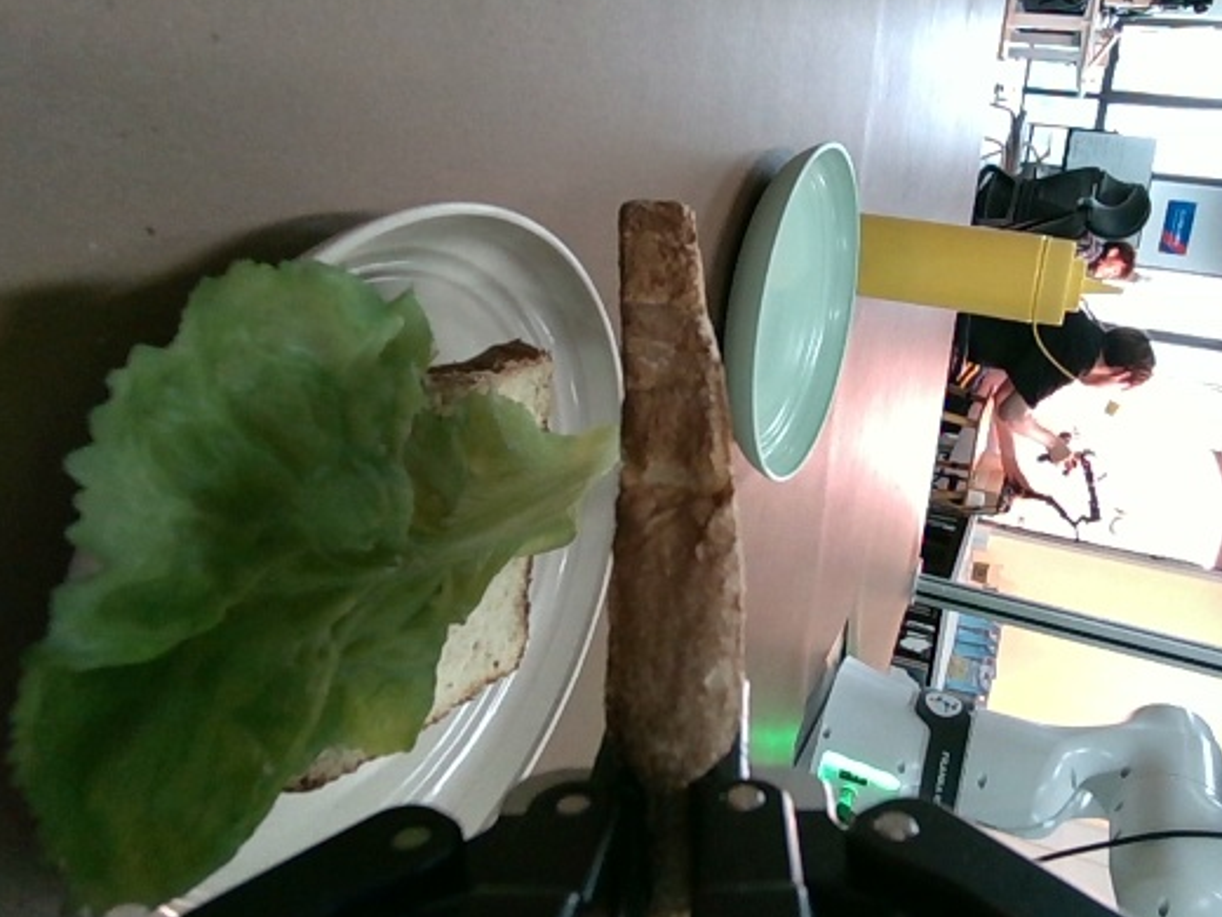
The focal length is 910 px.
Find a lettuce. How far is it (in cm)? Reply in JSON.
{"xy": [287, 530], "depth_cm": 15.5}
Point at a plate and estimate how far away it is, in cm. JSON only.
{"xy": [788, 328], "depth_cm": 58.5}
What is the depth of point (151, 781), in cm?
14.2
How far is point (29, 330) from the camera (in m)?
0.157
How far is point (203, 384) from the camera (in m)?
0.149
